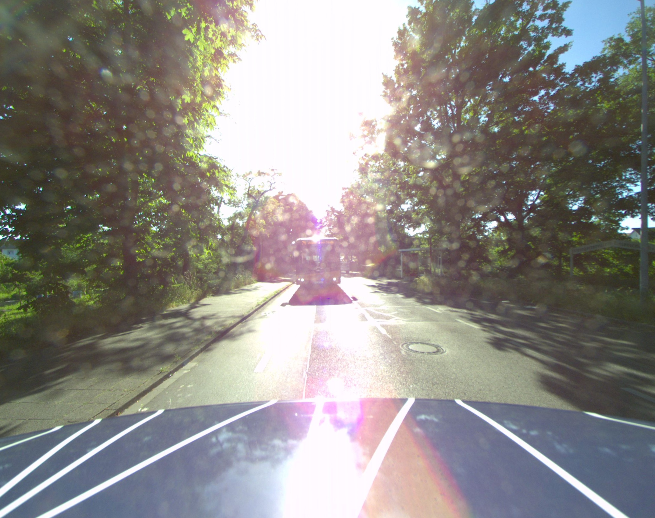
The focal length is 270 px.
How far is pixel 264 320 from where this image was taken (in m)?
7.90

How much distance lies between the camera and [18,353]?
4.55 meters

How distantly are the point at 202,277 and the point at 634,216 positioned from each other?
59.8 feet

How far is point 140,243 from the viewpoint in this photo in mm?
11011

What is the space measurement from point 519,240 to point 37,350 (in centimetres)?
2566

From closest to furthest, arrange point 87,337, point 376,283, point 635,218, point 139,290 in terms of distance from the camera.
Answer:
point 87,337 < point 139,290 < point 635,218 < point 376,283

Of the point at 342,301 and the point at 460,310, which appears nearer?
the point at 460,310

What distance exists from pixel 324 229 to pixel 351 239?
267 inches

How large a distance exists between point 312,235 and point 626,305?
39.0 m

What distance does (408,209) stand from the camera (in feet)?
87.6

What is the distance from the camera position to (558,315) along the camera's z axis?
7.87 meters

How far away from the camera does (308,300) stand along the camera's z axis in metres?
11.6

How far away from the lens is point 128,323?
22.6 ft

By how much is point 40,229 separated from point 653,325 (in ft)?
51.2

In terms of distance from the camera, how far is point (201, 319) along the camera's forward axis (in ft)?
25.2

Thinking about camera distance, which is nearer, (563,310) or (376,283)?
(563,310)

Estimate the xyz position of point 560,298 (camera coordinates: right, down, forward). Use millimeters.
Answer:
(7532, 1274, 8798)

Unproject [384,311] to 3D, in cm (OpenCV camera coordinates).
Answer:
(189, 176, 890)

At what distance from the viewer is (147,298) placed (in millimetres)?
9586

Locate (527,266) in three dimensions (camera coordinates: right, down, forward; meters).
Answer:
(16.05, 0.63, 21.86)

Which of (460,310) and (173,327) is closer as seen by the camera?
(173,327)

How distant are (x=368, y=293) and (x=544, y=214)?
1548 cm

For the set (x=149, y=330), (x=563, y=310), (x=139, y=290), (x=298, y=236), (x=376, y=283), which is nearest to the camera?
(x=149, y=330)
